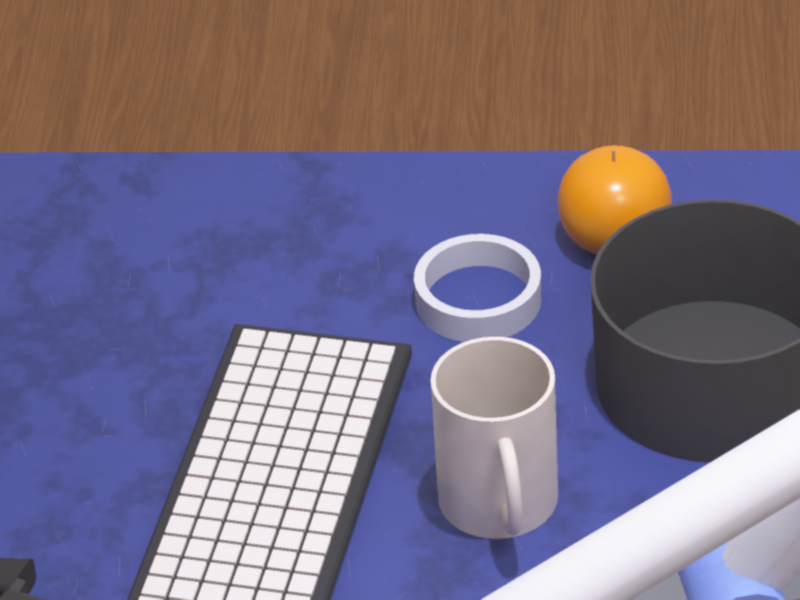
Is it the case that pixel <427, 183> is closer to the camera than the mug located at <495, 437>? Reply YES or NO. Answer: NO
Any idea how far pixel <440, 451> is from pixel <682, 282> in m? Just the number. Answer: 0.27
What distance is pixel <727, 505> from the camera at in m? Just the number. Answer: 1.90
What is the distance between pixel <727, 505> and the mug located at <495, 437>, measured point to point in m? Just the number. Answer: 0.39
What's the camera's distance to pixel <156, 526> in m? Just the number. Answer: 2.34
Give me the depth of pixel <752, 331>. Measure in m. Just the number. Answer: 2.47
